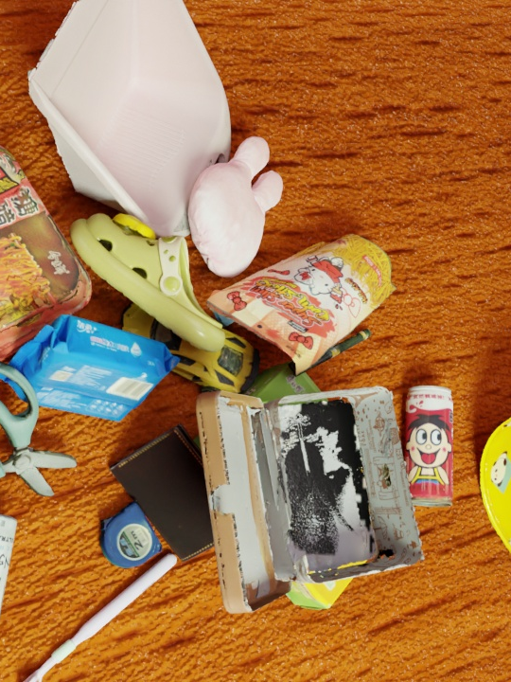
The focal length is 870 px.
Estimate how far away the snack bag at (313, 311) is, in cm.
93.6
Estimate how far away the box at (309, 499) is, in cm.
79.2
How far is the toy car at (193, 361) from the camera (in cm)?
90.8
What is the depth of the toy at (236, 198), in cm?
94.9
